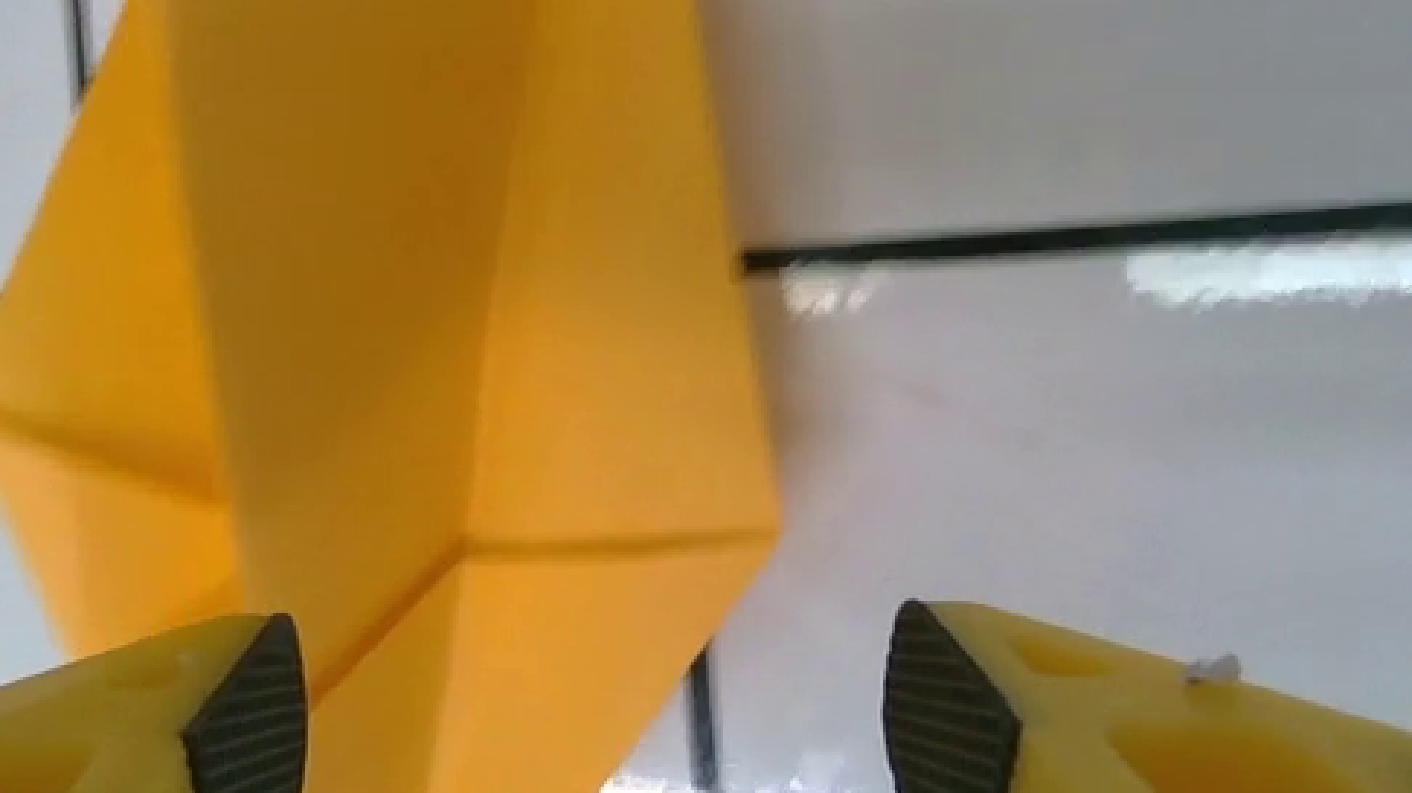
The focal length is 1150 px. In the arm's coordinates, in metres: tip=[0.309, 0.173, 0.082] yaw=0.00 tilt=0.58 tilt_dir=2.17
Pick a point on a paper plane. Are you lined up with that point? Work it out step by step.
Paper plane: at (425, 350)
Spot straight below the gripper: (756, 503)
Offset right in the image: about -0.042 m
Offset up in the image: about 0.021 m
Image right, in the arm's axes = (cos(yaw), sin(yaw)) = (cos(0.00), sin(0.00)) = (1.000, 0.000)
Image up, in the arm's axes = (-sin(yaw), cos(yaw)) = (0.000, 1.000)
Move = offset right * image right + offset up * image up = -0.042 * (1.000, 0.000) + 0.021 * (0.000, 1.000) = (-0.042, 0.021) m
Goal = tip + move = (0.309, 0.173) + (-0.042, 0.021) = (0.267, 0.194) m
Length of the move = sqrt((-0.042)^2 + 0.021^2) = 0.047 m
Lined up (within 0.02 m)? 0.047 >= 0.02, so no
